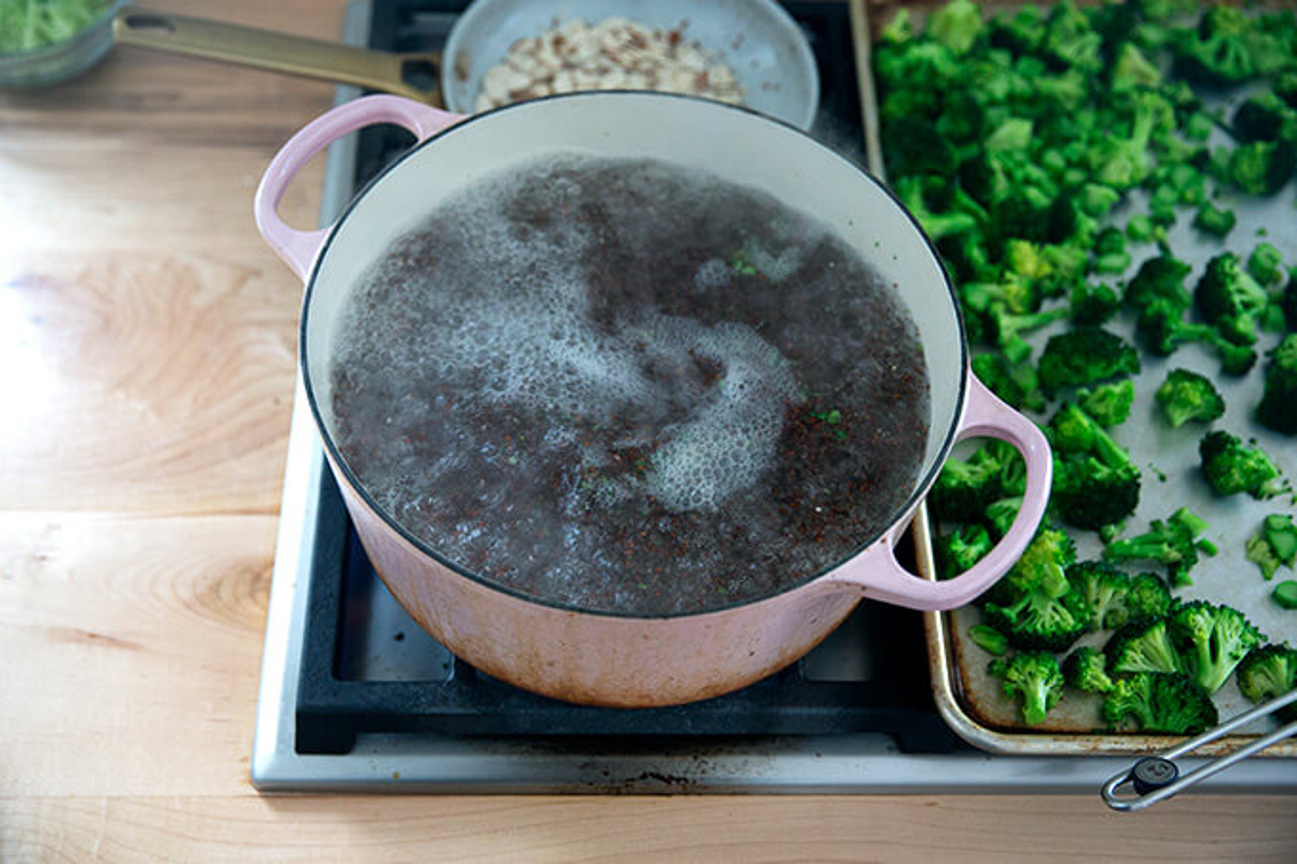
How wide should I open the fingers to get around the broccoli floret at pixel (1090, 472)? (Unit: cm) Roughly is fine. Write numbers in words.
four centimetres

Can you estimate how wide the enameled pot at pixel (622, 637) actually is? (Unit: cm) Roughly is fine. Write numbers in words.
twenty-six centimetres

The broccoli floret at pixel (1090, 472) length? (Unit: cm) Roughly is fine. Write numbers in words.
six centimetres

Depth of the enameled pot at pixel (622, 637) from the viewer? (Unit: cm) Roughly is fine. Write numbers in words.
sixty-five centimetres

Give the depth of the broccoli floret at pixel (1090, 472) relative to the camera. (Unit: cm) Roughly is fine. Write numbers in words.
eighty-one centimetres

